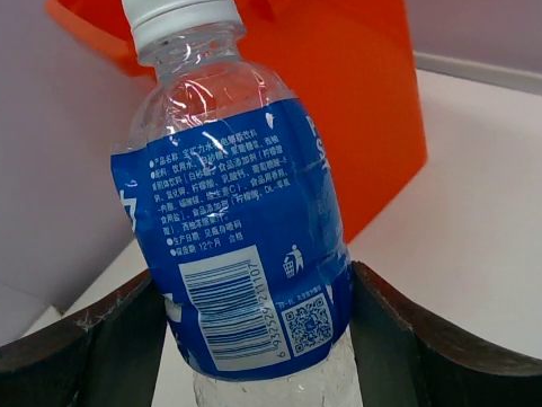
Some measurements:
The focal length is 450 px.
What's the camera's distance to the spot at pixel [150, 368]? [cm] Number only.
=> 12.3
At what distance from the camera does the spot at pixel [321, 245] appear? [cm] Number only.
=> 11.8
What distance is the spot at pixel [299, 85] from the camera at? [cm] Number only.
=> 41.1
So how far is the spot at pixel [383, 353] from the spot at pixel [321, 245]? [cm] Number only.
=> 3.2
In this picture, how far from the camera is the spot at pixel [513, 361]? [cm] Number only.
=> 6.7
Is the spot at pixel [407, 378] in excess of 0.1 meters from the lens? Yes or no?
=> no
